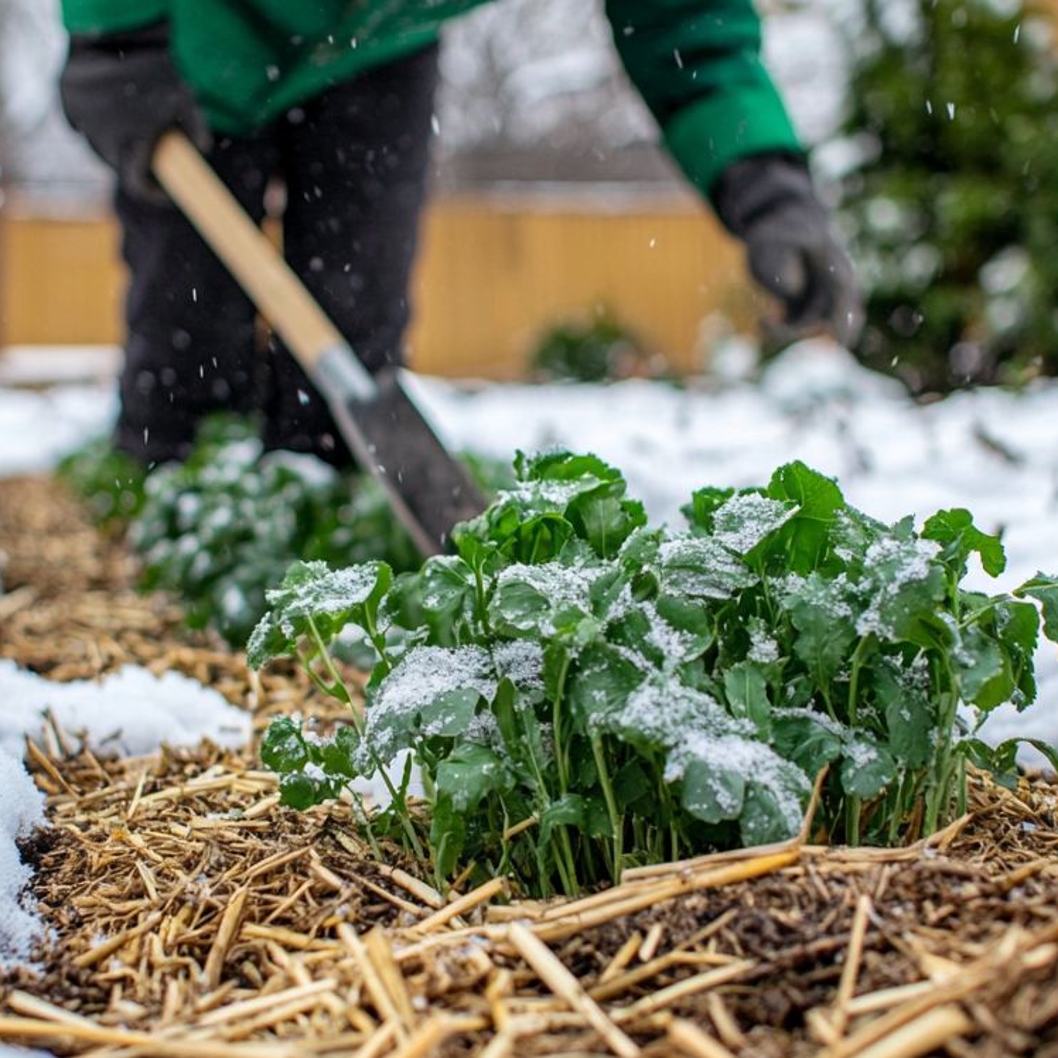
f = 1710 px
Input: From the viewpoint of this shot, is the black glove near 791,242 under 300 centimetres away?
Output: Yes
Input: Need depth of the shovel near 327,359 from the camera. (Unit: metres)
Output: 1.391 metres
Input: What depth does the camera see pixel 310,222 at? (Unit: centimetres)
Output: 172.7 centimetres
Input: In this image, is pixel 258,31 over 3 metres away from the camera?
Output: No
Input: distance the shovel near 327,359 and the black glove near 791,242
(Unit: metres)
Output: 0.433 metres
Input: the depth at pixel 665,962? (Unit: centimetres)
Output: 82.8 centimetres
